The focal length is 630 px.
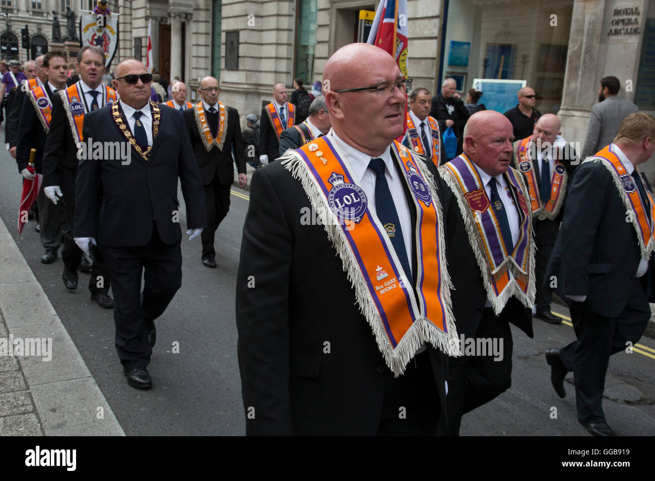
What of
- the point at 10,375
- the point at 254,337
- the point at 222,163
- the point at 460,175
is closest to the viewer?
the point at 254,337

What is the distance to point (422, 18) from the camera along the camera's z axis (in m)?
15.4

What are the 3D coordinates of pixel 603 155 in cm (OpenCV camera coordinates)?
(180, -56, 412)

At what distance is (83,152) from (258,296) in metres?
2.84

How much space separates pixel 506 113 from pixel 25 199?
701 centimetres

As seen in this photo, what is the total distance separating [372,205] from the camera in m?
2.30

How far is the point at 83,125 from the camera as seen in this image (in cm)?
454

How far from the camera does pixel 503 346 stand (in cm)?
354

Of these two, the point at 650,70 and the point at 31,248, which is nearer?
the point at 31,248

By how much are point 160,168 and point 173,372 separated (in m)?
1.51

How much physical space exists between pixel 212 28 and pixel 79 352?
2365cm

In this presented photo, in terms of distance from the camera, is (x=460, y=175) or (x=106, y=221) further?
(x=106, y=221)

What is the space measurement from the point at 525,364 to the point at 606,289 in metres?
1.39

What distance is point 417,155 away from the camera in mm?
2650

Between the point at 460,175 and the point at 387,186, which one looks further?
the point at 460,175

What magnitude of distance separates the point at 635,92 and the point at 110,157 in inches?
390

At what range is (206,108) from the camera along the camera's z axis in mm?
7789

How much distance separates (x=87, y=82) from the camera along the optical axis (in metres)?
6.36

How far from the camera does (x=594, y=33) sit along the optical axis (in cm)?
1148

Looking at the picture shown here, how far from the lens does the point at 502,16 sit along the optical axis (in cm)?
1443

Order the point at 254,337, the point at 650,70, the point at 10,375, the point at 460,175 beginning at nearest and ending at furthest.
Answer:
the point at 254,337
the point at 460,175
the point at 10,375
the point at 650,70

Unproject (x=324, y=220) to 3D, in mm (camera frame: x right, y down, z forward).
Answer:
(-11, -69, 2199)

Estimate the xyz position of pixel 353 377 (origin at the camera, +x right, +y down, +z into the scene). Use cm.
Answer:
(9, 48, 222)
